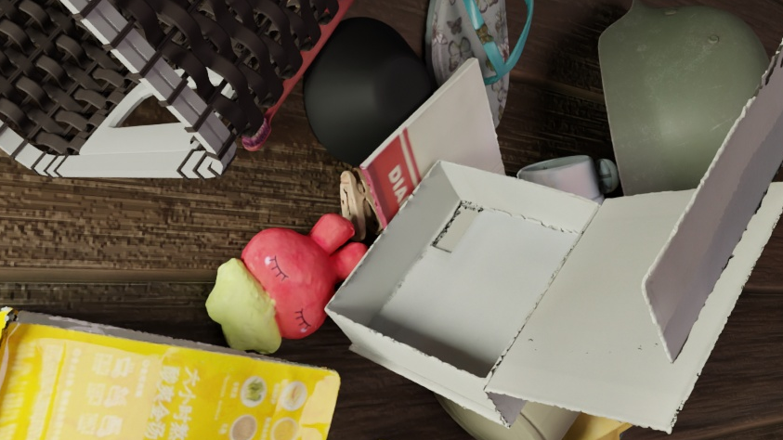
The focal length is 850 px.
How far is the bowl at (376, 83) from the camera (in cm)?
69.0
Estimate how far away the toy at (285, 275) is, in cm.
64.7
